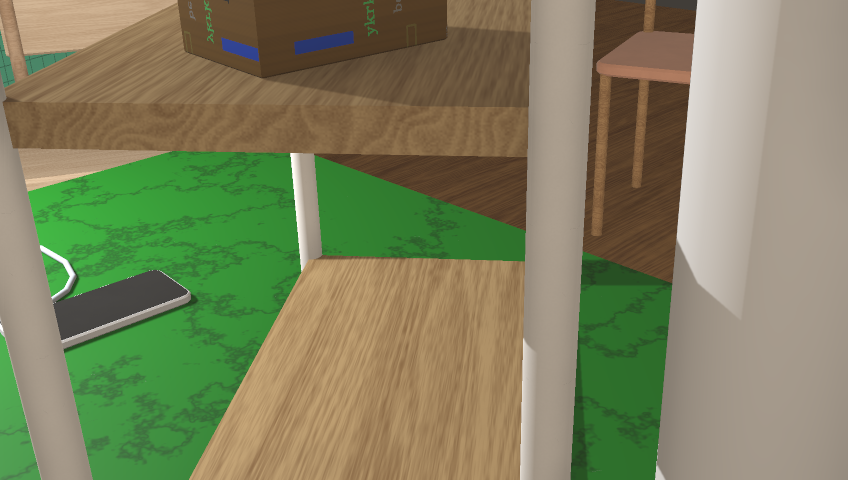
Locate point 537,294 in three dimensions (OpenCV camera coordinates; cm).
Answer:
(4.1, 2.0, 32.8)

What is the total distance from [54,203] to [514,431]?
0.664m

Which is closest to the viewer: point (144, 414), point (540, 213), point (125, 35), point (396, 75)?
point (540, 213)

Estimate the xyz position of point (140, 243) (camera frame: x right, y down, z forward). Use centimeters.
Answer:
(-28.8, 0.4, 91.5)

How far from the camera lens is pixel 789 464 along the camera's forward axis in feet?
0.846

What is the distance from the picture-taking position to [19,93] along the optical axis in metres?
0.342

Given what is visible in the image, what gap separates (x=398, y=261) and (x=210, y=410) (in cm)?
23.9

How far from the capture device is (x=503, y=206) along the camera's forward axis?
257.8 centimetres

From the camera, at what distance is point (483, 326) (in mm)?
711

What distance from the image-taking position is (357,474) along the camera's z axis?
553mm

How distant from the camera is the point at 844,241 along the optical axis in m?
0.229

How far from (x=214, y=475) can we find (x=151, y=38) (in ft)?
0.896

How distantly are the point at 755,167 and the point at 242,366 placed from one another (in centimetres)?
53.5

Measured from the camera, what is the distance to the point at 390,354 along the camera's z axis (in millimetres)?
677

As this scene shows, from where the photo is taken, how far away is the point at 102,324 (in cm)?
74.9

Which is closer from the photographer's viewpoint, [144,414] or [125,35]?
[125,35]

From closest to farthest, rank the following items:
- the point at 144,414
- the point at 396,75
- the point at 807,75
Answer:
the point at 807,75
the point at 396,75
the point at 144,414

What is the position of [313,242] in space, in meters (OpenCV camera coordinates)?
(-0.101, 0.002, 0.823)

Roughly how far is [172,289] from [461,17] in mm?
454

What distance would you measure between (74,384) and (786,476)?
1.852 feet

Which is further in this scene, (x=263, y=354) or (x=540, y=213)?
(x=263, y=354)

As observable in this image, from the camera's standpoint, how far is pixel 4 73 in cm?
339.7

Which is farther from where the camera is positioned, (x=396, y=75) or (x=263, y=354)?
(x=263, y=354)
